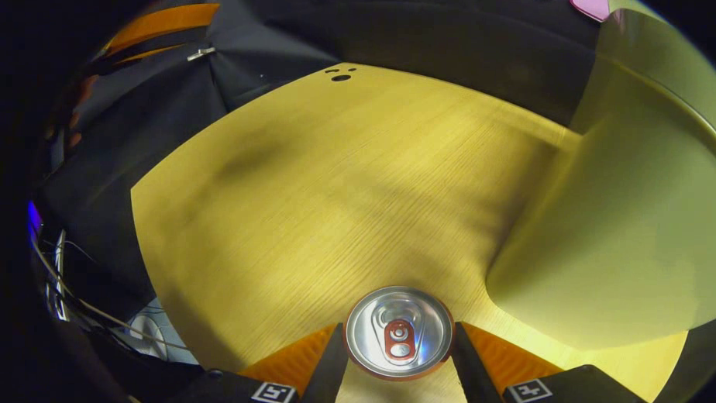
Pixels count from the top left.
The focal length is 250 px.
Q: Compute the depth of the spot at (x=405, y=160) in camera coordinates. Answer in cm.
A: 33.7 cm
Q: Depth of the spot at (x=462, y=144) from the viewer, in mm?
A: 349 mm
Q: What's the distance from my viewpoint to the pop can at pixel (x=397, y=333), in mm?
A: 116 mm
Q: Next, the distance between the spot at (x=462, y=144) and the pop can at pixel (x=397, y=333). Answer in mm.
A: 326 mm
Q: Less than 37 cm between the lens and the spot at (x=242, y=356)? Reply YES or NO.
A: YES
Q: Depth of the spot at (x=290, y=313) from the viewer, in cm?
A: 21.1 cm
